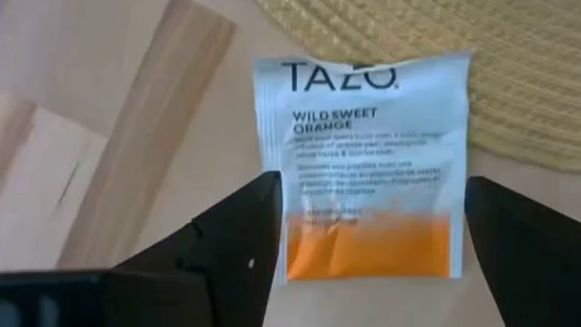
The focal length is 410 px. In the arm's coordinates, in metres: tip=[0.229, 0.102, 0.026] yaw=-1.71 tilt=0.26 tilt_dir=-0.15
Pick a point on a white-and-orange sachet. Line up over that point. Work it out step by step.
White-and-orange sachet: at (362, 168)
Where the gripper would land: (374, 175)
Gap right in the picture ≈ -0.003 m
Gap up in the picture ≈ 0.003 m
Picture right, in the arm's axes = (cos(yaw), sin(yaw)) = (cos(-1.71), sin(-1.71)) = (-0.139, -0.990)
Picture up, in the arm's axes = (-sin(yaw), cos(yaw)) = (0.990, -0.139)
Move = gap right × picture right + gap up × picture up = -0.003 × (-0.139, -0.990) + 0.003 × (0.990, -0.139) = (0.003, 0.003) m
New position = tip + move = (0.229, 0.102) + (0.003, 0.003) = (0.232, 0.105) m
Length of the move = √(0.003² + 0.003²) = 0.004 m
Lined up before moving (within 0.02 m)? 0.004 < 0.02, so yes
